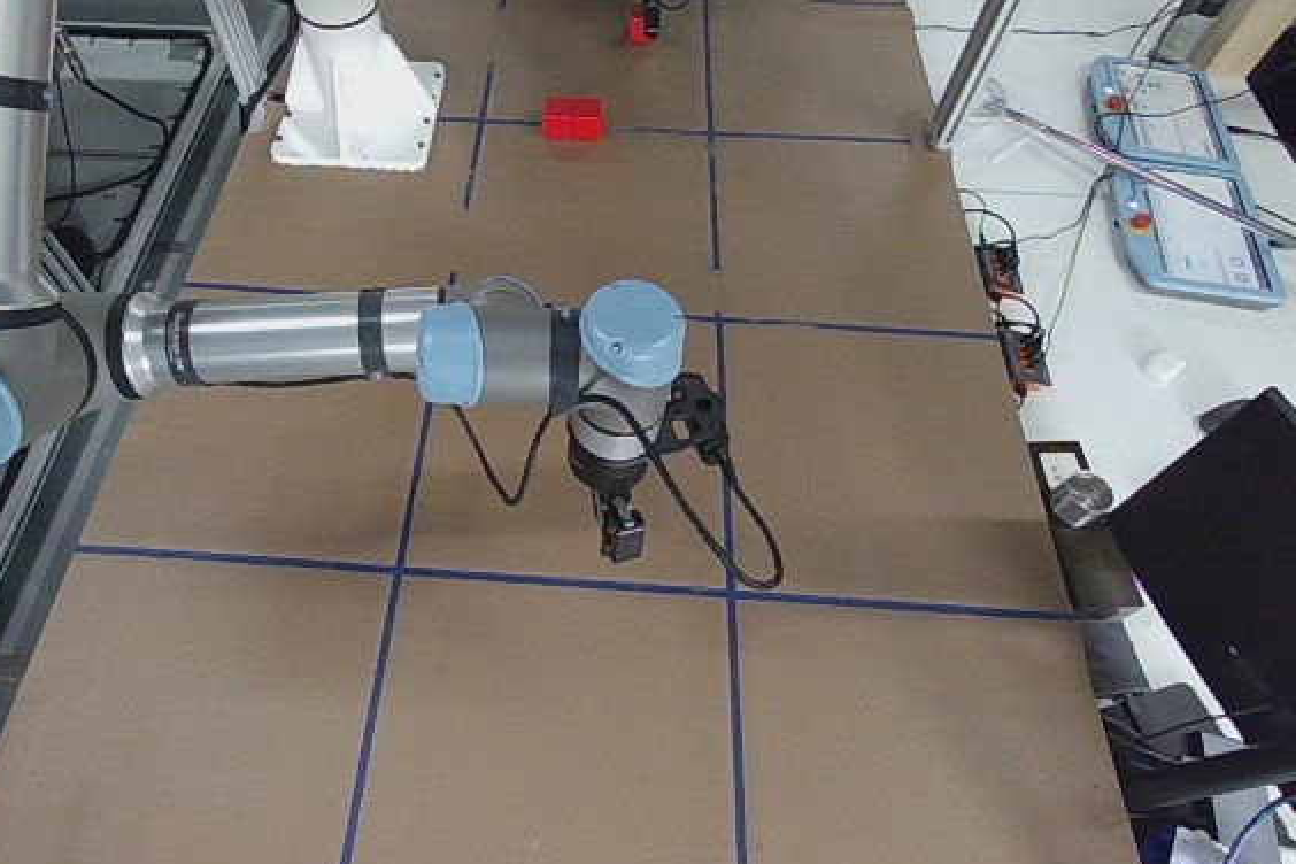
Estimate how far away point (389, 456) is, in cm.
111.3
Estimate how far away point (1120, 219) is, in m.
1.471
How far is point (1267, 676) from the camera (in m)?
0.842
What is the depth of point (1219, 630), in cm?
88.1
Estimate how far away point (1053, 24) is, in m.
1.820
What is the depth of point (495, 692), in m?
0.944
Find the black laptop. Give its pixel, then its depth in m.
(1214, 541), 0.856 m
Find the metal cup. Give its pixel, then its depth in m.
(1081, 497), 1.089 m
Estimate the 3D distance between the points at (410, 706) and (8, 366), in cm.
56.7
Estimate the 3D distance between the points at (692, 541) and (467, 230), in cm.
59.7
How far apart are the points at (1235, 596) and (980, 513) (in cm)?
26.4
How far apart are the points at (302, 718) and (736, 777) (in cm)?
47.2
